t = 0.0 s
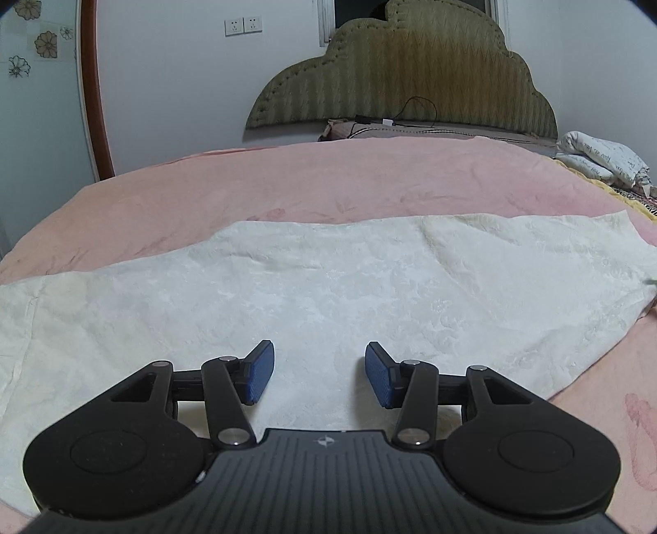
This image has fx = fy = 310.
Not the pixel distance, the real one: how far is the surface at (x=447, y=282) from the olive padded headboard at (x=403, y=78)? Approx. 1442mm
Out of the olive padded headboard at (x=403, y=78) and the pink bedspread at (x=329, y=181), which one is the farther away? The olive padded headboard
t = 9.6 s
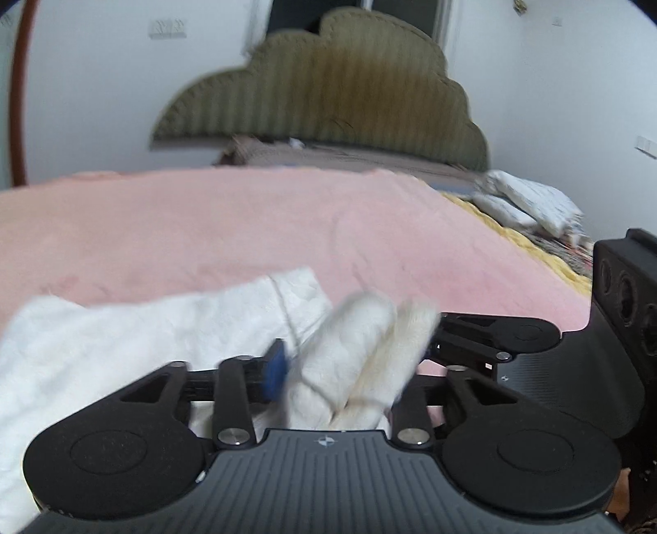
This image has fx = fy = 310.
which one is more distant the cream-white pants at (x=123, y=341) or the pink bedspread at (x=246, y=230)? The pink bedspread
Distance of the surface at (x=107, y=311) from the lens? Approx. 200mm
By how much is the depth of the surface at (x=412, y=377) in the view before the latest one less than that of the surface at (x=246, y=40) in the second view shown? 936mm
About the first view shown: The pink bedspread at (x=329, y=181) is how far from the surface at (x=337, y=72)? Approx. 1090mm
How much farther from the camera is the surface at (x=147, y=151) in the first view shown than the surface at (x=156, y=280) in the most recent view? 967mm
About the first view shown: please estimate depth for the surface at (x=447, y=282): Approx. 222mm
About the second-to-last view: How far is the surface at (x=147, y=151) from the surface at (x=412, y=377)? Approx. 1622mm
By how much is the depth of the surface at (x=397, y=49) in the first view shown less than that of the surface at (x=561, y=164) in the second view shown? 196mm
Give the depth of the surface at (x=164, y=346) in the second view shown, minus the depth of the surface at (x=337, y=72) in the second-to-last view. -1010mm
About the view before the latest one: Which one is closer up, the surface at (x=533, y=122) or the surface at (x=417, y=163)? The surface at (x=417, y=163)
